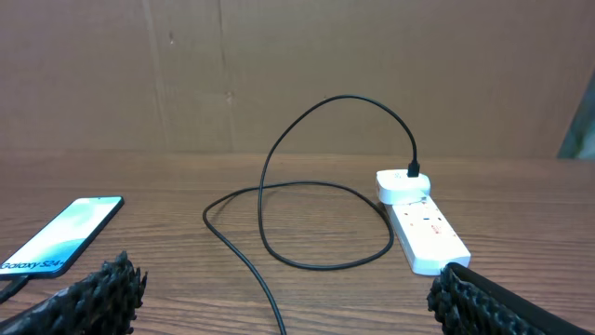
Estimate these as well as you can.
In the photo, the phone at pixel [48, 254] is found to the left of the gripper.
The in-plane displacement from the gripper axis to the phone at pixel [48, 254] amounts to 29.5 cm left and 17.3 cm down.
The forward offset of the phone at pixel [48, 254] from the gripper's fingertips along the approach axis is 20.7 cm.
